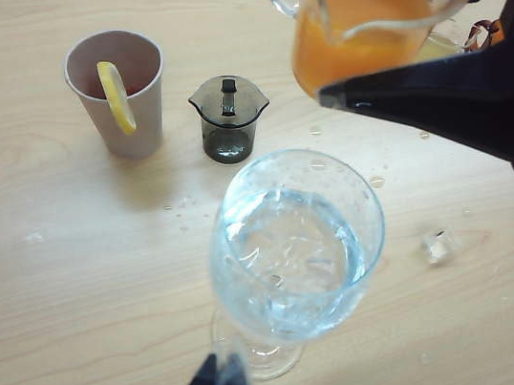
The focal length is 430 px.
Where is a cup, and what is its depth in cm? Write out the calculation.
Position in the image: (135, 53)
Endpoints: (113, 31), (113, 153)
Apparent span = 153 - 31 = 122 px
Real span: about 10.5 cm
Distance = focal length * real span / apparent span = 430 * 10.5 / 122 = 37.0 cm
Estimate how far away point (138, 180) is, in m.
0.398
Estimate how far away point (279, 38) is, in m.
0.507
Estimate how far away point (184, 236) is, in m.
0.375
